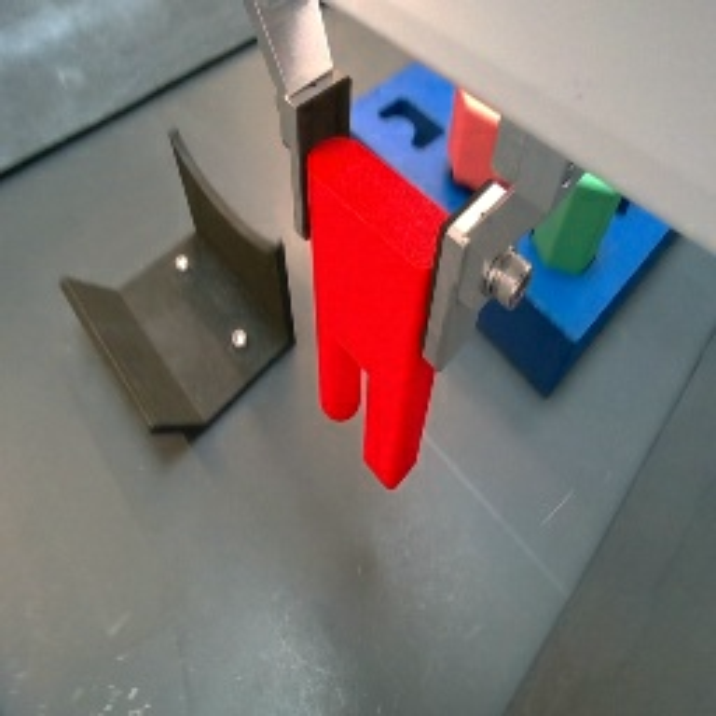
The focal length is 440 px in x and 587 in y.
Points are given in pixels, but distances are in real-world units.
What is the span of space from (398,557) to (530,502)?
86 millimetres

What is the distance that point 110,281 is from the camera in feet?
1.126

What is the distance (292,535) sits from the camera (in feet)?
0.846

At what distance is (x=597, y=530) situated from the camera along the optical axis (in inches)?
10.24

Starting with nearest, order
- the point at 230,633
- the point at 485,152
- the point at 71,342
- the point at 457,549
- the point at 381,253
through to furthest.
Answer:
the point at 381,253 < the point at 230,633 < the point at 457,549 < the point at 485,152 < the point at 71,342

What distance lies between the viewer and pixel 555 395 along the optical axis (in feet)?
0.984

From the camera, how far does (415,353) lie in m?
0.139

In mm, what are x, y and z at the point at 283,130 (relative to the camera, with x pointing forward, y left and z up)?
(142, 21, 56)

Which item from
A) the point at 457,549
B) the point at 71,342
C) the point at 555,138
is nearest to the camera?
the point at 555,138

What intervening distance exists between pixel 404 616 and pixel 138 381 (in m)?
0.187

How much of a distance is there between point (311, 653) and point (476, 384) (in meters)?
0.167

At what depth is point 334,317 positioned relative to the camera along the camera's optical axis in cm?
16.6

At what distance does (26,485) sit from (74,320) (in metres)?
0.099

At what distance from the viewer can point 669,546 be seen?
223 mm

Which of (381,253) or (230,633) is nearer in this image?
(381,253)

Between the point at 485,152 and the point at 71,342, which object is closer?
the point at 485,152

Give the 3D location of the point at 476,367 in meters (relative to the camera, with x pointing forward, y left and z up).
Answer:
(0.310, -0.090, -0.004)

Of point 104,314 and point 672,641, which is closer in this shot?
point 672,641

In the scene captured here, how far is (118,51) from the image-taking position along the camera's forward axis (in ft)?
1.419

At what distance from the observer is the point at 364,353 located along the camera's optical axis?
0.524 ft

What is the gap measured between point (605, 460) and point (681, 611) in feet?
0.295

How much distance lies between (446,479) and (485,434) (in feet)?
0.121

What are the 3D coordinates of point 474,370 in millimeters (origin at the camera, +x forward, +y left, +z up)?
(309, -88, -5)
